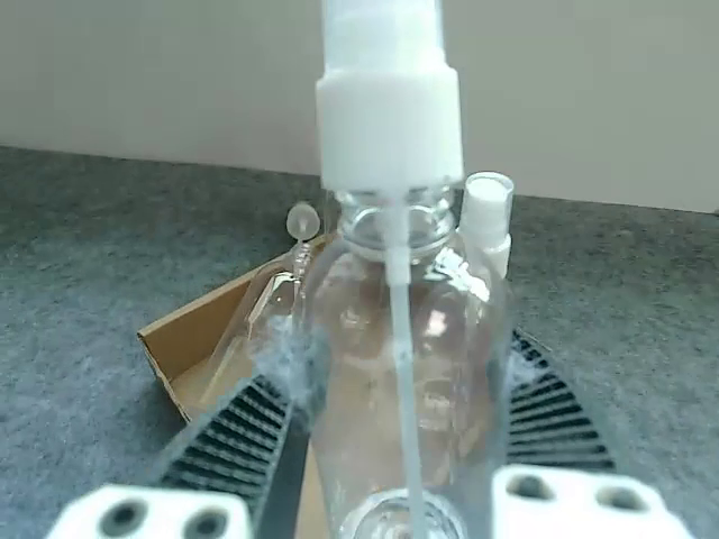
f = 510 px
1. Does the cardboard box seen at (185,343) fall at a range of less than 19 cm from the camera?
no
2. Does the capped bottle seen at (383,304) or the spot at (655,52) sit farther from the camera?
The spot at (655,52) is the farther one.
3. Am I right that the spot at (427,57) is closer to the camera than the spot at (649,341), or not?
yes
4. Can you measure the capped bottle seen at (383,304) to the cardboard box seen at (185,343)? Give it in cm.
Just about 21.8 cm.
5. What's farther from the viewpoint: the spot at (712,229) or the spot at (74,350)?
That would be the spot at (712,229).
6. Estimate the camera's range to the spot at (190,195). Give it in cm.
Its depth is about 43.1 cm.
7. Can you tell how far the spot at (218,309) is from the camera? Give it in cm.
I'd say 28.4 cm.
